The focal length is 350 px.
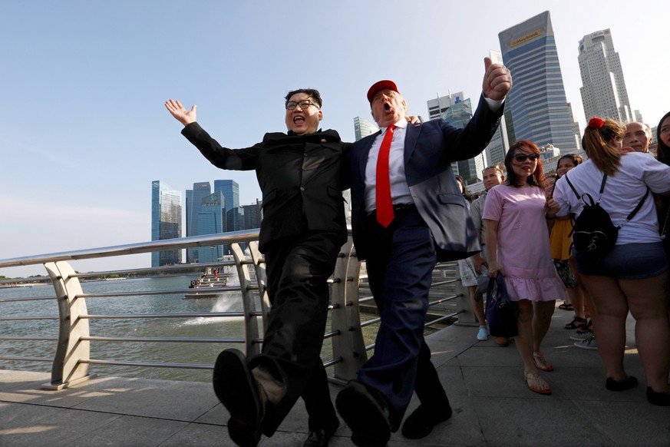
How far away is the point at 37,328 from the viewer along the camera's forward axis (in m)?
15.5

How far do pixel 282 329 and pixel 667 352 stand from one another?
6.50 ft

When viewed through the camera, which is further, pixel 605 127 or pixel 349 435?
pixel 605 127

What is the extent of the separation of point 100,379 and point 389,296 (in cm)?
271

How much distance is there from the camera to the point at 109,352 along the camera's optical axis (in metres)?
6.47

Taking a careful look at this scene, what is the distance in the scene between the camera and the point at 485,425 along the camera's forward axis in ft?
5.21

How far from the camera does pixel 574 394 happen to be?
6.20 ft

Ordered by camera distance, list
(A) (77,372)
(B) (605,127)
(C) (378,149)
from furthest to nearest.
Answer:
(A) (77,372)
(B) (605,127)
(C) (378,149)

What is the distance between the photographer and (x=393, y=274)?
4.35 ft

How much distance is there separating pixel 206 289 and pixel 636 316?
98.5 inches

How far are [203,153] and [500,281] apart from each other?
6.45ft

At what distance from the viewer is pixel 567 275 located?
3.50m

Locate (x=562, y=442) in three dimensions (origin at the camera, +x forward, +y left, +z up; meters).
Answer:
(1.39, -0.92, -0.88)

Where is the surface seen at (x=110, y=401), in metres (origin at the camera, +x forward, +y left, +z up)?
(2.22, 1.44, -1.14)

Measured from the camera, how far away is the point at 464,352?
290cm

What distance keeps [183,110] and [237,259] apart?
0.96 metres

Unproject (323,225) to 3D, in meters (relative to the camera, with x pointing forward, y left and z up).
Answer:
(1.51, 0.05, -0.01)

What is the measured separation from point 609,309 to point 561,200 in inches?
26.9

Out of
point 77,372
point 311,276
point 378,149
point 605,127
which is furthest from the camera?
point 77,372

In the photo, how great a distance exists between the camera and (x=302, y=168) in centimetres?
167

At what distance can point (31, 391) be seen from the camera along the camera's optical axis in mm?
2590

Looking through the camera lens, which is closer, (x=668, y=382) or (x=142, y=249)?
(x=668, y=382)

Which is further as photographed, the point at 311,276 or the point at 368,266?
the point at 368,266
